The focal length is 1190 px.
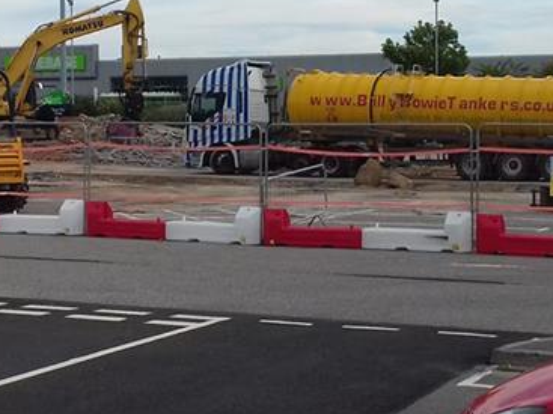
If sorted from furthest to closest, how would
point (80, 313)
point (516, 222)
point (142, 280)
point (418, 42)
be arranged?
point (418, 42), point (516, 222), point (142, 280), point (80, 313)

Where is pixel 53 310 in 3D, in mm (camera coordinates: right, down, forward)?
(-2210, 1028, 11929)

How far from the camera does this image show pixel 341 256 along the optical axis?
1648 centimetres

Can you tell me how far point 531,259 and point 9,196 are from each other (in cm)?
1130

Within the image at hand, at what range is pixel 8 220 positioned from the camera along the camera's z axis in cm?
1964

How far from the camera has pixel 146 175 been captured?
35590mm

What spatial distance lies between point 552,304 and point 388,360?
10.7ft

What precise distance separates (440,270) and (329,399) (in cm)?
714

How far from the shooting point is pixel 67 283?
13.8 metres

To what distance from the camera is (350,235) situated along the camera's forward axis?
1748 cm

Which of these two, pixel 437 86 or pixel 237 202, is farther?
pixel 437 86

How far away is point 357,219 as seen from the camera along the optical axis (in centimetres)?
2245

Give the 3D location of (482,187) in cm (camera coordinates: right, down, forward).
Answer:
(527, -50, 3011)

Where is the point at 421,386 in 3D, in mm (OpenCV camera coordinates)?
(1028, 1270, 8453)

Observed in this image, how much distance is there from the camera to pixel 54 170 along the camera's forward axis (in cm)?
3546

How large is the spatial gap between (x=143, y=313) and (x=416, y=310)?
2.68 m

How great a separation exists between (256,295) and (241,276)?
5.28 ft

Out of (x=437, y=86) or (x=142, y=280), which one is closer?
(x=142, y=280)

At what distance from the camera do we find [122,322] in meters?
11.2

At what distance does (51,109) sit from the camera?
138 feet

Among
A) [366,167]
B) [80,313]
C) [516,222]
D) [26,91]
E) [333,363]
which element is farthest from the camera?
[26,91]

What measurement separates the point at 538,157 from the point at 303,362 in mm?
25148

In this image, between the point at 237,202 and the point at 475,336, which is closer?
the point at 475,336
